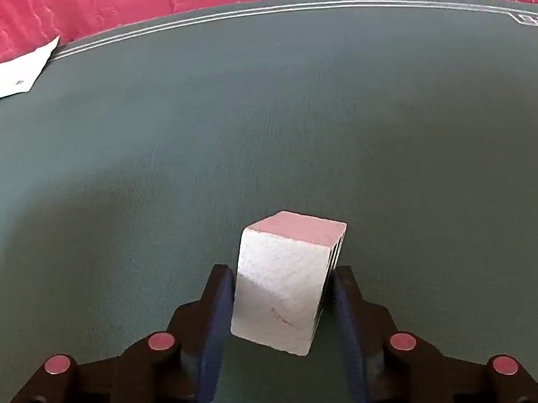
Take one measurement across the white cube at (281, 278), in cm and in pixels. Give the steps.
Actual size: about 3.0 cm
Opposite edges: (237, 267), (324, 290)
Apparent size = sqrt((324 - 237)^2 + (290 - 267)^2) = 90 px
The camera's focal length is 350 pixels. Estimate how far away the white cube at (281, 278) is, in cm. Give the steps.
Depth = focal length * actual size / apparent size = 350 * 3.0 / 90 = 11.7 cm
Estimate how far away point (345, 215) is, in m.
0.153
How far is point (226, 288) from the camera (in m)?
0.107
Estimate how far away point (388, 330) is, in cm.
8.2
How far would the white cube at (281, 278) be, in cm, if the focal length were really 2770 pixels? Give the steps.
Depth = focal length * actual size / apparent size = 2770 * 3.0 / 90 = 92.3 cm
